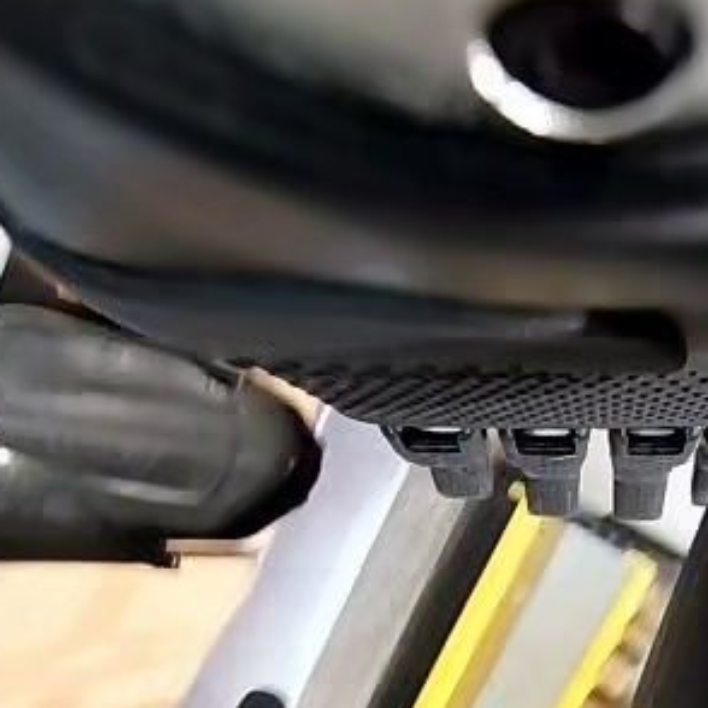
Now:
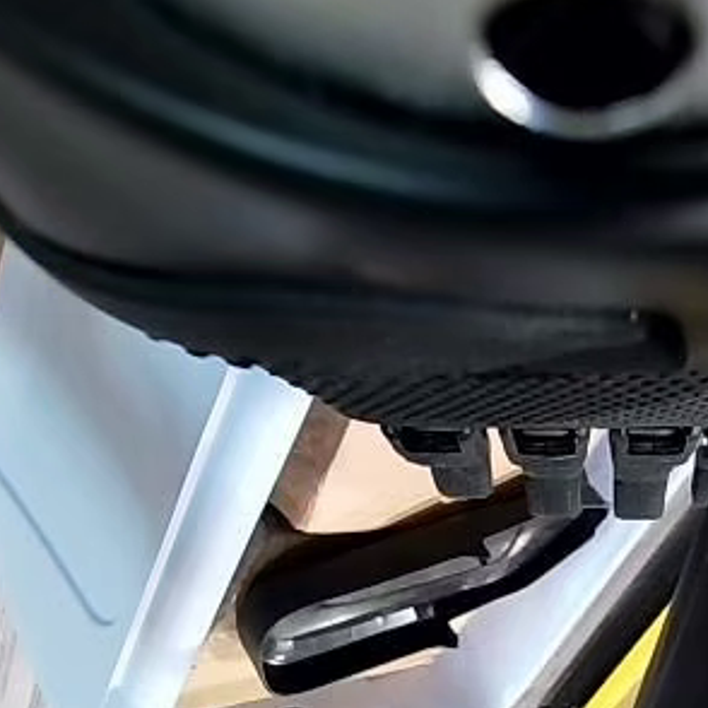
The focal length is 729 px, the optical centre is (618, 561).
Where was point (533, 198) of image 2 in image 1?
on the gripper
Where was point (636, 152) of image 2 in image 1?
on the gripper
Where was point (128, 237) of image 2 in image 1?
on the gripper
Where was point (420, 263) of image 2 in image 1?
on the gripper
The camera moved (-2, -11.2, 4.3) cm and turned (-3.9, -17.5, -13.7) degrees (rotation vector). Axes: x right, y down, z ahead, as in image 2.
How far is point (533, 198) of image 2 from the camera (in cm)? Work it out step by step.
Match in image 1: it moves with the camera, so can't triangulate
Estimated depth ≈ 5.8 cm
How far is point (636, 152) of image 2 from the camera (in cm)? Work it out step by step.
Match in image 1: it moves with the camera, so can't triangulate
Estimated depth ≈ 5.5 cm
